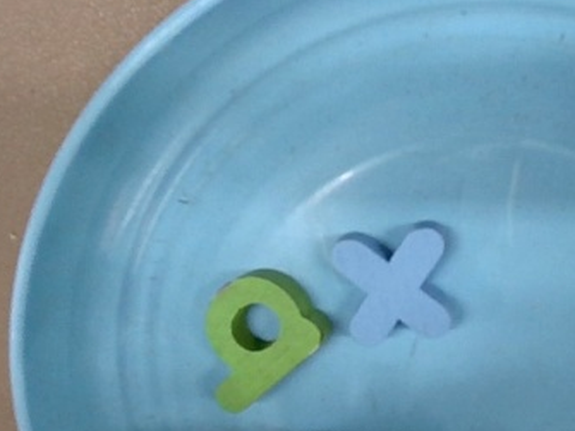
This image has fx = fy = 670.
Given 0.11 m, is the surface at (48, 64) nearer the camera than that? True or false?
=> false
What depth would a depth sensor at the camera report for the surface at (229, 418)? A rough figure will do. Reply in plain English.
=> In this image, the depth of the surface at (229, 418) is roughly 0.16 m.
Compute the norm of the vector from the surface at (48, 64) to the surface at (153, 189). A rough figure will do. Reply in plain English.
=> The vector from the surface at (48, 64) to the surface at (153, 189) has a length of 0.04 m.
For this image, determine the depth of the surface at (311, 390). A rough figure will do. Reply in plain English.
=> The scene depth at the surface at (311, 390) is 0.16 m.
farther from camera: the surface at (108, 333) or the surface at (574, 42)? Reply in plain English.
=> Of the pair the surface at (108, 333) and the surface at (574, 42), the one farther out is the surface at (108, 333).
